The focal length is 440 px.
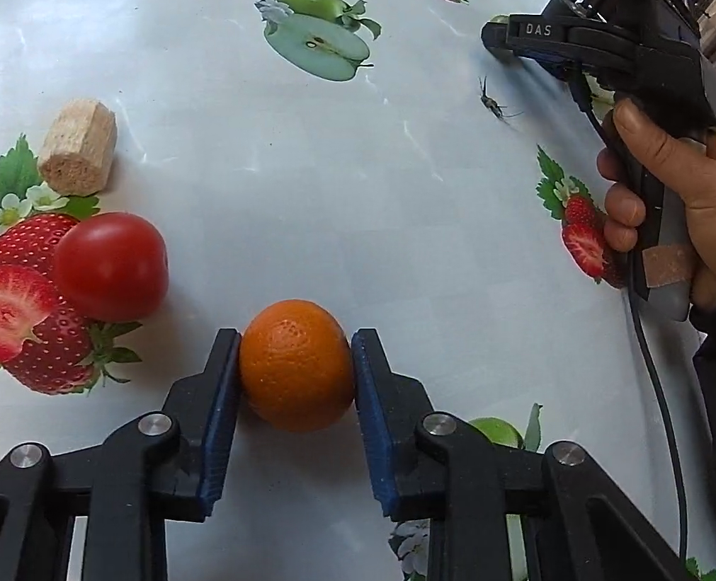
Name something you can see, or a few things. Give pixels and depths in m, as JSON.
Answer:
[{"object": "desk", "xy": [190, 63], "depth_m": 0.165}]

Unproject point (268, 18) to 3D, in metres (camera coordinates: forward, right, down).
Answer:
(0.197, -0.045, -0.145)

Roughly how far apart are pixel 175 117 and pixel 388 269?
103 mm

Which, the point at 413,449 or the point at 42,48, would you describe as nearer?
the point at 413,449

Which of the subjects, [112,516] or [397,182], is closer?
[112,516]

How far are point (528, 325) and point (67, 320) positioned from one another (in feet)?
0.58

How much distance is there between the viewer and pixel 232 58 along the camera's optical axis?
17.5 centimetres

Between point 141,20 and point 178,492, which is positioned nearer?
point 178,492

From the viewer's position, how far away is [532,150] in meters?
0.24

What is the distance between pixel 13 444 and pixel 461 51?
0.31 meters

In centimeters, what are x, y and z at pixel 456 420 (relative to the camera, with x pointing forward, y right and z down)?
(8.5, 2.0, 2.7)

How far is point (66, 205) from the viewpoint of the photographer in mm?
121

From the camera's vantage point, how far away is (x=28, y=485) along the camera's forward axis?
54 mm

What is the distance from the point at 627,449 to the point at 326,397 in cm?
17.3

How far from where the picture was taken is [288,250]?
0.15m

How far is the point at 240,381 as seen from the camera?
0.355 ft

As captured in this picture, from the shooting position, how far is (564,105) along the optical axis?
0.29 meters

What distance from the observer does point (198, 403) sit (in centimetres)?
8.6
